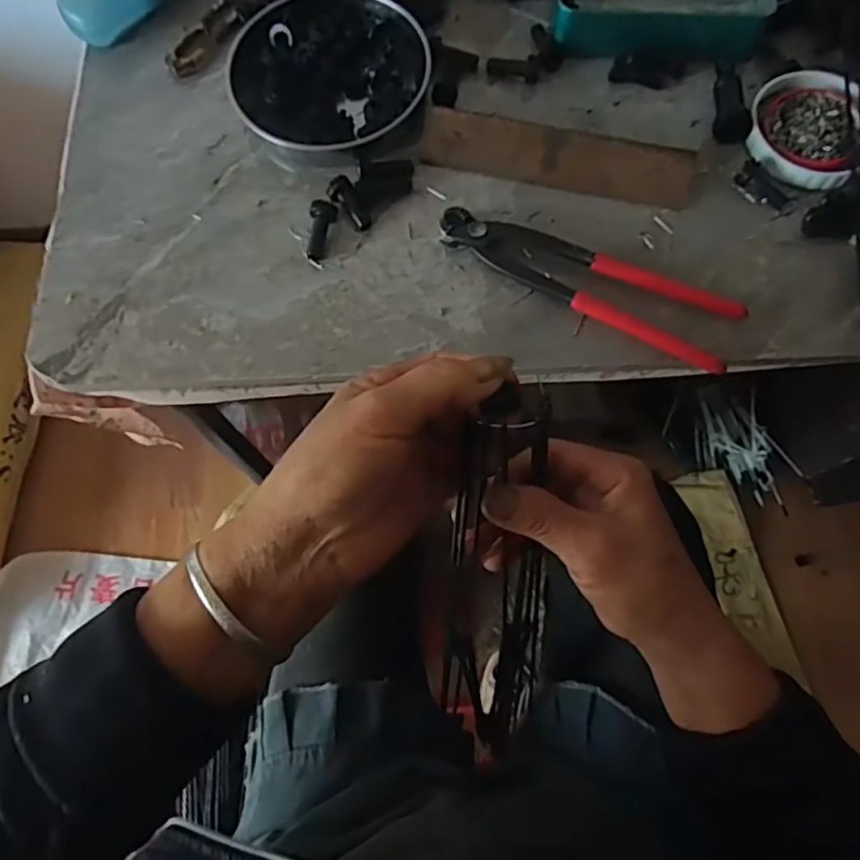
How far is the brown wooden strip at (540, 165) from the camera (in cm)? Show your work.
Edge pixels: (424, 133), (695, 183)
True size parallel to the image plane ≈ 18.4 cm
Size in pixels = sqrt((695 - 424)^2 + (183 - 133)^2) = 276 px
Focal length ≈ 640 px
Depth = focal length * true size / size in pixels = 640 * 18.4 / 276 = 42.7 cm
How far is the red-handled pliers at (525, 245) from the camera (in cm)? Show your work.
Edge pixels: (442, 213), (740, 319)
True size parallel to the image plane ≈ 20.0 cm
Size in pixels = sqrt((740 - 442)^2 + (319 - 213)^2) = 316 px
Depth = focal length * true size / size in pixels = 640 * 20.0 / 316 = 40.5 cm
